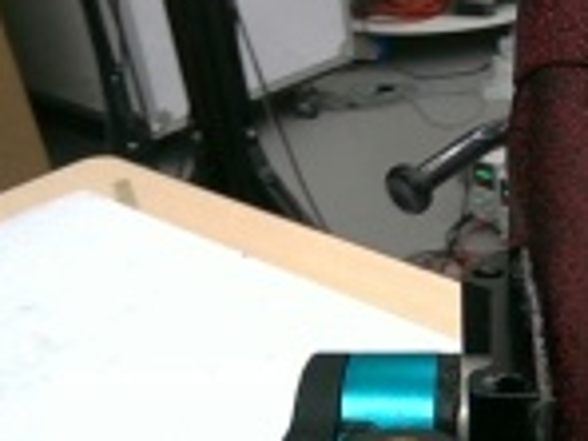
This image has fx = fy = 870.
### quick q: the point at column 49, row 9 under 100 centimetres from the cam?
no

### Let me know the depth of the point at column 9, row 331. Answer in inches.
21.6 inches

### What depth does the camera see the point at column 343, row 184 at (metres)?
2.162 metres

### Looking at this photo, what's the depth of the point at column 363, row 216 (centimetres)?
199.6 centimetres

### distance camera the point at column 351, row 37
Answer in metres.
2.672 metres

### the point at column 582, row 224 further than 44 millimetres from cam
yes

